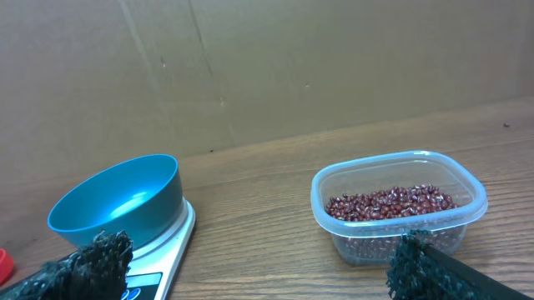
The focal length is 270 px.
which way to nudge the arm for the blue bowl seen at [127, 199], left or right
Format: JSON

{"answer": "left"}

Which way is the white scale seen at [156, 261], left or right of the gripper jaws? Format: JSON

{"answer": "left"}

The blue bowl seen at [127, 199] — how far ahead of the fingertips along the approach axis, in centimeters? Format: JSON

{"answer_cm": 28.6}

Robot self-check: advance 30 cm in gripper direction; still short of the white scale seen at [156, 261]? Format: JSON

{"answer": false}

